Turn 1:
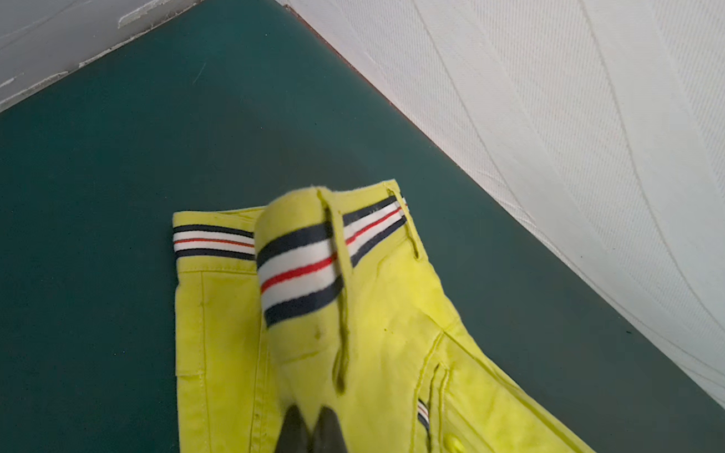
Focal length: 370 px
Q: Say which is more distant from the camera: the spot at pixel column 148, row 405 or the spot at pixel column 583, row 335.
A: spot at pixel column 583, row 335
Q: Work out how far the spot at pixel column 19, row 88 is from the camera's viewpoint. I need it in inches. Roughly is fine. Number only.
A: 10
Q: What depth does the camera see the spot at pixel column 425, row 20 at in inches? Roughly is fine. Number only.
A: 15
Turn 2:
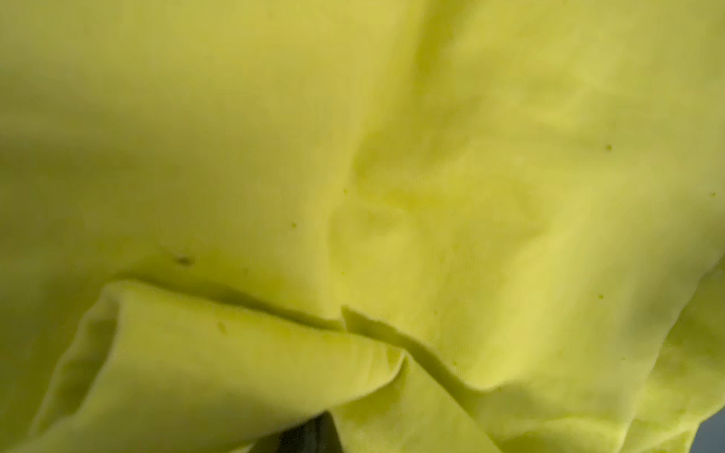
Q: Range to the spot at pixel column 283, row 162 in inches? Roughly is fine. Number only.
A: 3
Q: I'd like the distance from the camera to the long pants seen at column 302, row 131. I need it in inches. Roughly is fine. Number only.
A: 3
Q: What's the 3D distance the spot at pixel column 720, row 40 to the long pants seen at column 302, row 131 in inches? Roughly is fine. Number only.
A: 4
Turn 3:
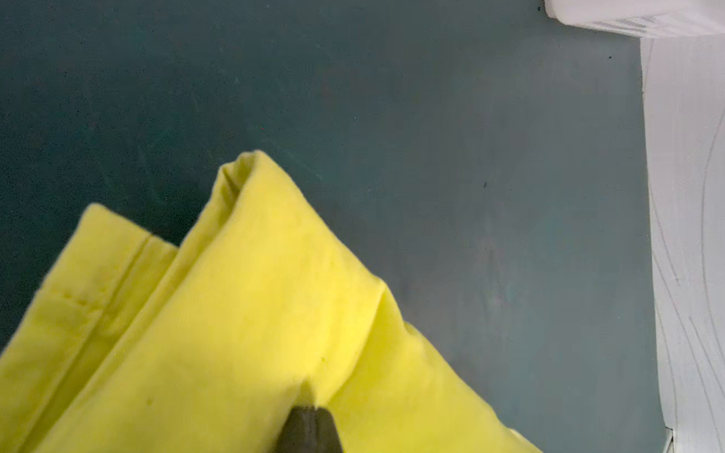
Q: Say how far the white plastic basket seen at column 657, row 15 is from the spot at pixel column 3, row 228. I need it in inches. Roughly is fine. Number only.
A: 14
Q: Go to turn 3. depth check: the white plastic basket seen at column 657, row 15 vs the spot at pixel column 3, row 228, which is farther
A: white plastic basket seen at column 657, row 15
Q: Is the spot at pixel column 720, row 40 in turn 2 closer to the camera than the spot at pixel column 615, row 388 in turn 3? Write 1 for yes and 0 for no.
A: 1
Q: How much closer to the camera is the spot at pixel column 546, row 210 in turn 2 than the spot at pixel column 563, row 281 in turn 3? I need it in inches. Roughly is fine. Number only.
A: 8
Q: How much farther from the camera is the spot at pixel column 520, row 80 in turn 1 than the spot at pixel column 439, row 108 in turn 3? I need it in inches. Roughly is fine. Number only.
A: 8
